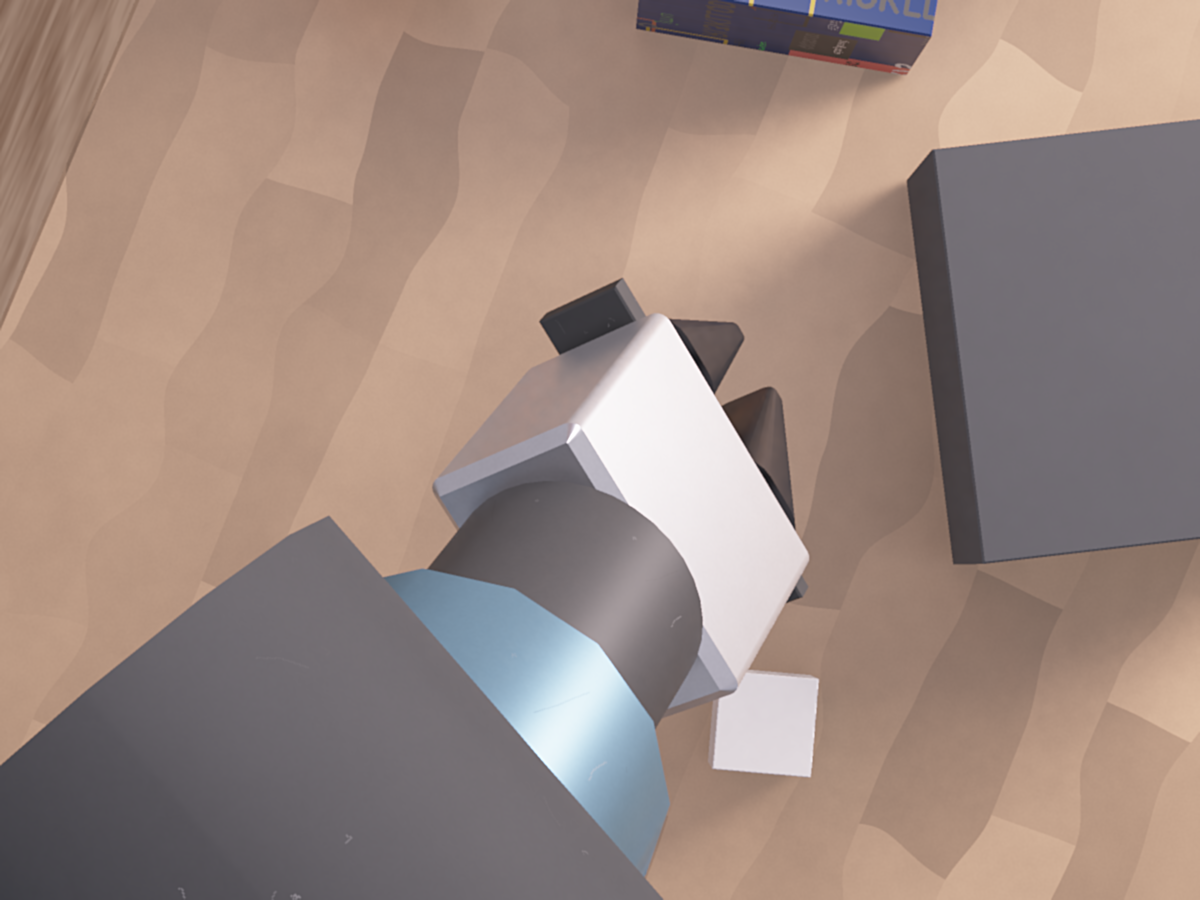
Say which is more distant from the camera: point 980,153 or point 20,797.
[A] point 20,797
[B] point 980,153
B

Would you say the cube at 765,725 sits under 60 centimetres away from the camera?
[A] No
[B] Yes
A

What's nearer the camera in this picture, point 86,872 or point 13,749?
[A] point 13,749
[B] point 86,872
B

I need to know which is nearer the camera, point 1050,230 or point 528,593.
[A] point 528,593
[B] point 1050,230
A

